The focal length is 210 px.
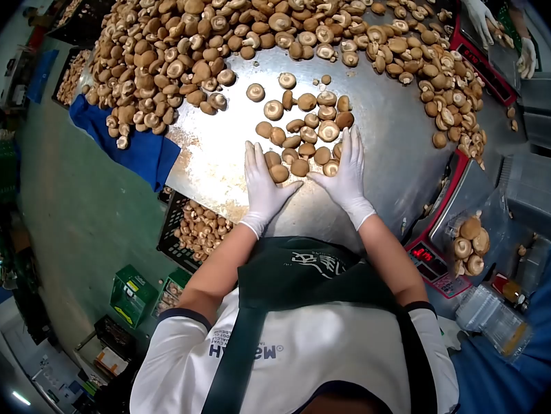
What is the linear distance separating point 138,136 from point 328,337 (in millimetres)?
637

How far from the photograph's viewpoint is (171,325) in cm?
22.4

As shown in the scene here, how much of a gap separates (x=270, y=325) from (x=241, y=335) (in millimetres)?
33

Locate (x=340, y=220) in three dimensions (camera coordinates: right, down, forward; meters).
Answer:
(0.153, 0.032, 0.479)

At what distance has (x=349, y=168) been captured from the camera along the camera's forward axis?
40.0 cm

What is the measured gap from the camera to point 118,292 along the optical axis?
156.9 cm

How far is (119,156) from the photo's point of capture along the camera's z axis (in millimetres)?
506

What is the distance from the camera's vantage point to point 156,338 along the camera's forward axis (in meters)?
0.209

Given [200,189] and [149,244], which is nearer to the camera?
[200,189]

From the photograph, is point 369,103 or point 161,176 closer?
point 369,103

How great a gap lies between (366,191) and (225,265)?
34.7 centimetres

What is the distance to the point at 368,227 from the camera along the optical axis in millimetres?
382

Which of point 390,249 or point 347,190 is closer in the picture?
point 390,249

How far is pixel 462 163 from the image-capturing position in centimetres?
33.7

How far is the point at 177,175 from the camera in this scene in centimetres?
50.4

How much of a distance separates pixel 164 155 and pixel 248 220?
29.4 cm

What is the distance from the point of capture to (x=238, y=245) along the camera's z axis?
1.308 ft

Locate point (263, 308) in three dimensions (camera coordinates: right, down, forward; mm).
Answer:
(-14, 114, 221)

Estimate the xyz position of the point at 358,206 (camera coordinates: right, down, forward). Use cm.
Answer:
(16.6, 0.0, 40.4)

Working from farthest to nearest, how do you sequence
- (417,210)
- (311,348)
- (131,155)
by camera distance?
(131,155) > (417,210) > (311,348)

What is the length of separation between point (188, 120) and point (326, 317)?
1.676 feet

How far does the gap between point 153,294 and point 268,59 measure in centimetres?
191.9

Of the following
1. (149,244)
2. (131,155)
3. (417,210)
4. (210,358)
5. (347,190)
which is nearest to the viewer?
(210,358)
